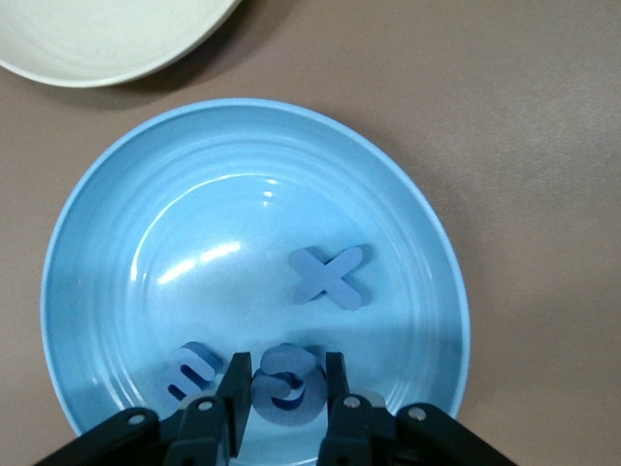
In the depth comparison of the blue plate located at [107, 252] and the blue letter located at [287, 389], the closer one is the blue letter.
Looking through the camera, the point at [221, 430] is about 0.104 m away.
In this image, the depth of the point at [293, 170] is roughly 0.174 m.
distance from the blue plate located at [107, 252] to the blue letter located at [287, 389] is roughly 0.121 m
